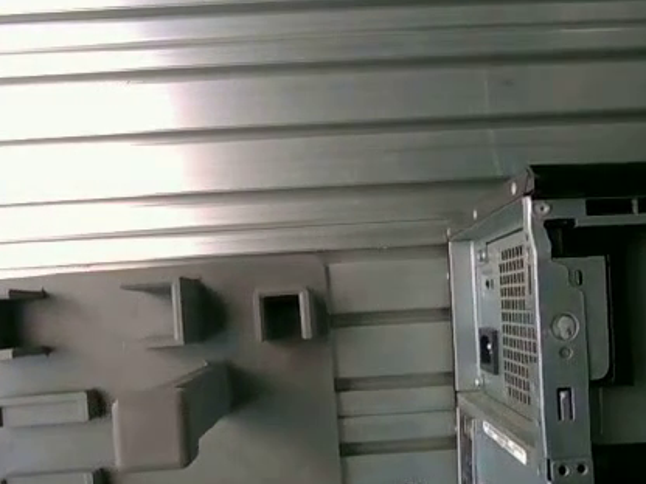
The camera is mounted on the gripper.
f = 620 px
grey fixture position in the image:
(255, 390)
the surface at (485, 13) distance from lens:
39.5 centimetres.
